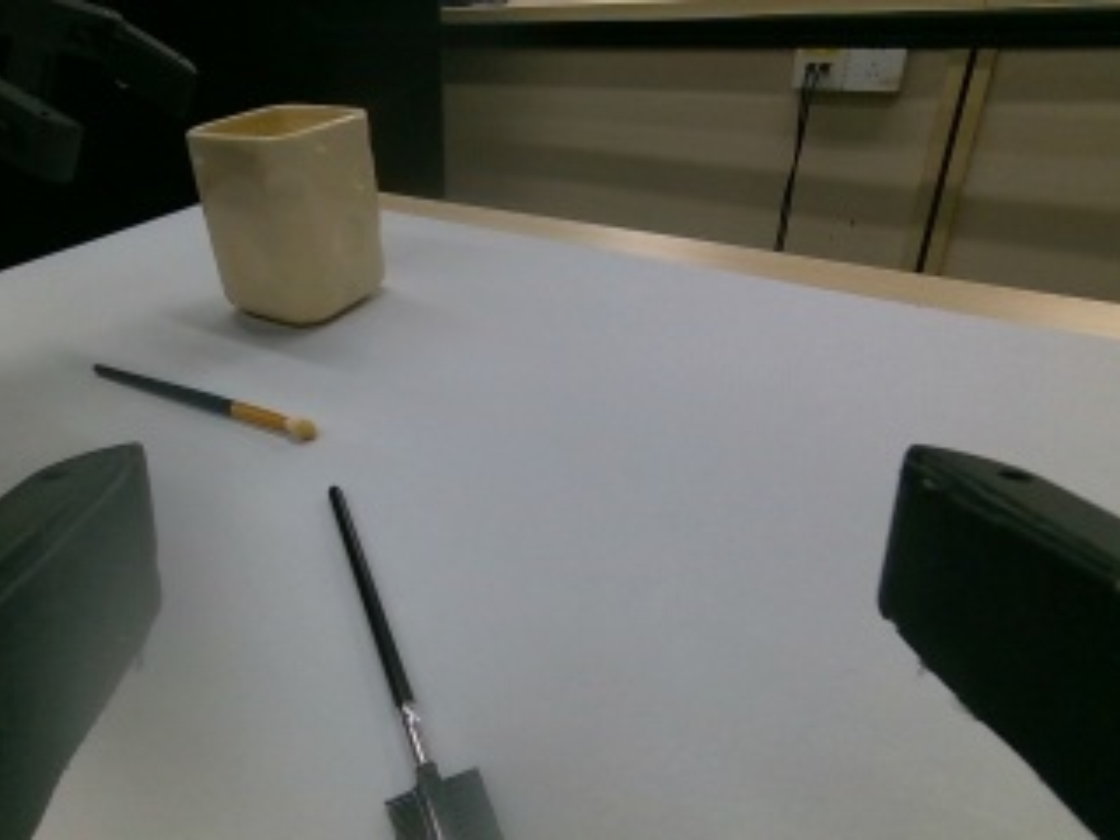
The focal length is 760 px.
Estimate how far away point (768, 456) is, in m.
0.306
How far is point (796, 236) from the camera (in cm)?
144.7
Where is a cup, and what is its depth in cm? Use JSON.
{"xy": [285, 159], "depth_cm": 39.4}
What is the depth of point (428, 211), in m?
0.685
